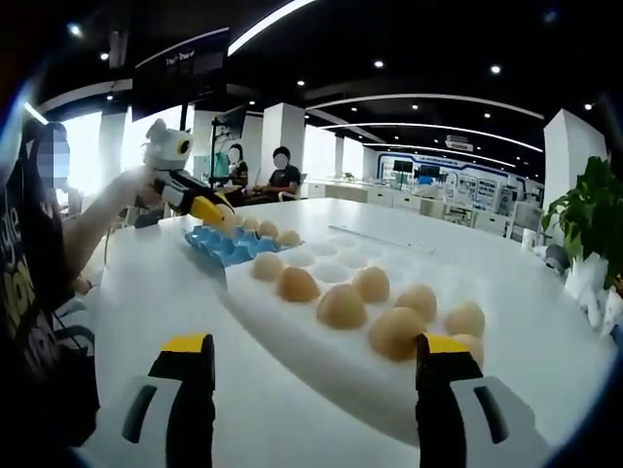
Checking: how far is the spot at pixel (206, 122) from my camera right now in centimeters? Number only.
374.1
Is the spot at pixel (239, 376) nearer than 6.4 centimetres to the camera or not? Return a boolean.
False
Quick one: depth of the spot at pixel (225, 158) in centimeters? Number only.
177.4
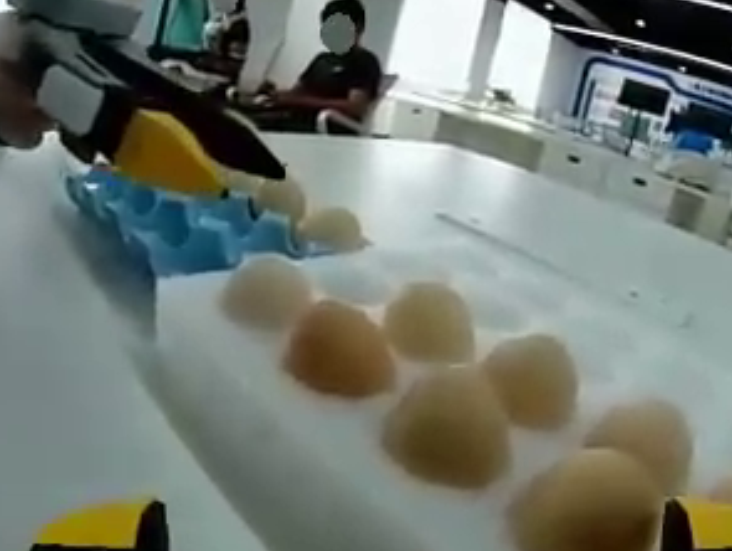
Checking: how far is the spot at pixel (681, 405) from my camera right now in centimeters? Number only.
21.4
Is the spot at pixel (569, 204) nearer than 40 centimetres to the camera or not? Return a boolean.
False
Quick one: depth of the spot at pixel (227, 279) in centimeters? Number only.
24.7
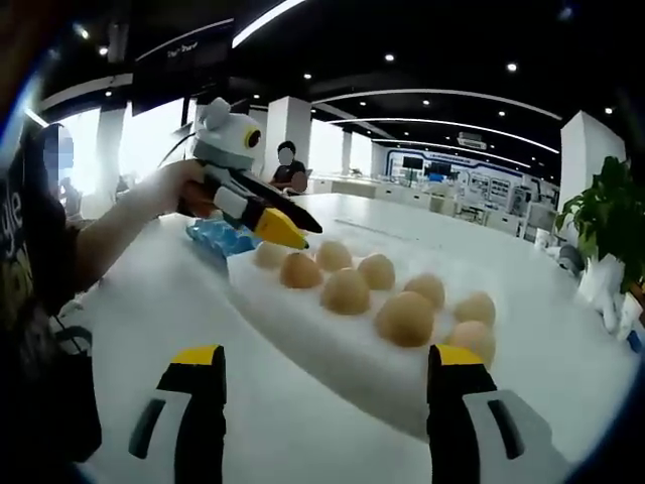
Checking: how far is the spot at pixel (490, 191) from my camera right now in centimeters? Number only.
503.5
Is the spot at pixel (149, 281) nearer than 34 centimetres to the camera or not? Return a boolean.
True
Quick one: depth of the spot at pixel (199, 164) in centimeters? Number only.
19.5
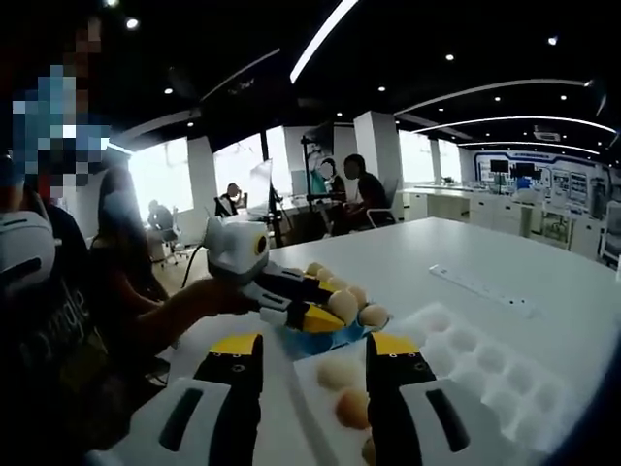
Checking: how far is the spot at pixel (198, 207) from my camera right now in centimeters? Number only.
412.3
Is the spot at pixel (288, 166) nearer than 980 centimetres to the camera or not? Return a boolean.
True
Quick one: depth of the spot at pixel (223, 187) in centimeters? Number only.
425.2
